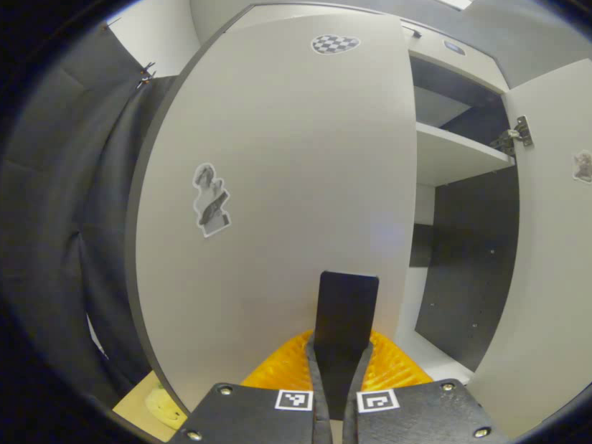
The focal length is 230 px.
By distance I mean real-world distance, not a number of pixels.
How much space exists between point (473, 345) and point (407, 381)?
433 mm

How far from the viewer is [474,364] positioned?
0.266 metres

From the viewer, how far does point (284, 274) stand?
0.529 ft

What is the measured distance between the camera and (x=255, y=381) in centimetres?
7.5

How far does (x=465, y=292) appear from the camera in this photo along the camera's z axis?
360 millimetres

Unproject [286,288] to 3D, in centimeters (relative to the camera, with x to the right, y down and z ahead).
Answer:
(-0.8, 5.5, 16.1)

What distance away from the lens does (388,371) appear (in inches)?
2.97

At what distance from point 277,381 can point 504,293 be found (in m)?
0.412

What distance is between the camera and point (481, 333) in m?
0.283

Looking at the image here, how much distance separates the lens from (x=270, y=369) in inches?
3.37

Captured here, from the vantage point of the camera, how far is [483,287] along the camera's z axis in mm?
313

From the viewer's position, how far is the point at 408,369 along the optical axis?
0.073 metres

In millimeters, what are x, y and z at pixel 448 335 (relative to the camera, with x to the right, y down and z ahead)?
(331, 301, 377)

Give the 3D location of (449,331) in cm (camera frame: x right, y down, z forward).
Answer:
(33.3, 29.0, 37.7)
